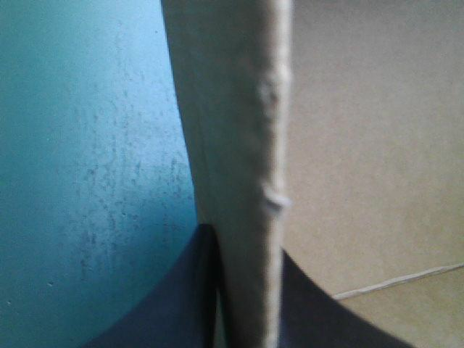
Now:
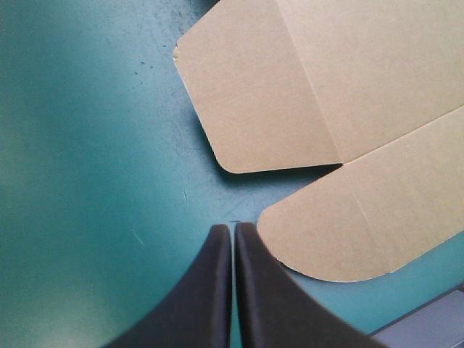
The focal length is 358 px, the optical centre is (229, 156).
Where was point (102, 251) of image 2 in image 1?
out of view
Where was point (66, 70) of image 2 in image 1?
out of view
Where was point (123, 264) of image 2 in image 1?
out of view
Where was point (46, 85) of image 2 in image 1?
out of view
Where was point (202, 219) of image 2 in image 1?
out of view
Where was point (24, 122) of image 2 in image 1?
out of view
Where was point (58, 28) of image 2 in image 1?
out of view
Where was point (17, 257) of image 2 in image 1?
out of view
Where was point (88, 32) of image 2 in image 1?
out of view
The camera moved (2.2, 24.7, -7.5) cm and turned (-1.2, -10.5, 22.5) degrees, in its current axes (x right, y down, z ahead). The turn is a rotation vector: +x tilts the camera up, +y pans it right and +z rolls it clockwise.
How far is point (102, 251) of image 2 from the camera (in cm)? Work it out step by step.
Same point in image 1: out of view, so can't triangulate
Estimated depth ~ 31.5 cm
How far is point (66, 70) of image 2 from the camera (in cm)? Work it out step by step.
Same point in image 1: out of view, so can't triangulate
Estimated depth ~ 37.2 cm
